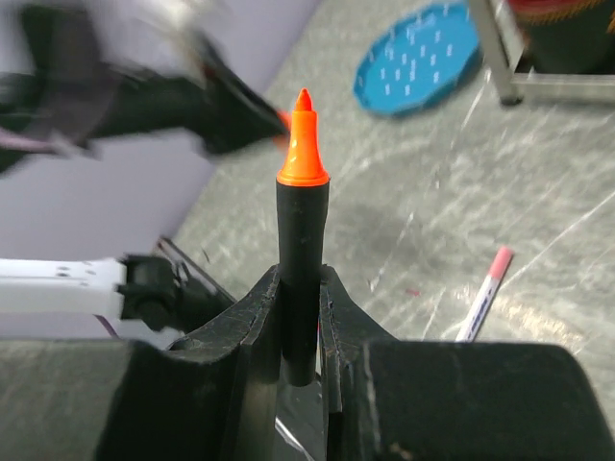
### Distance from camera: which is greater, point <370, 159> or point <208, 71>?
Point <370, 159>.

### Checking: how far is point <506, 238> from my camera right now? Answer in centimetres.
35.9 centimeters.

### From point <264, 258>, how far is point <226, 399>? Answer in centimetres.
52.1 centimeters.

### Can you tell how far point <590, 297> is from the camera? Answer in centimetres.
29.8 centimeters.

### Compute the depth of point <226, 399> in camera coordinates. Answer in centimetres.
5.5 centimeters.

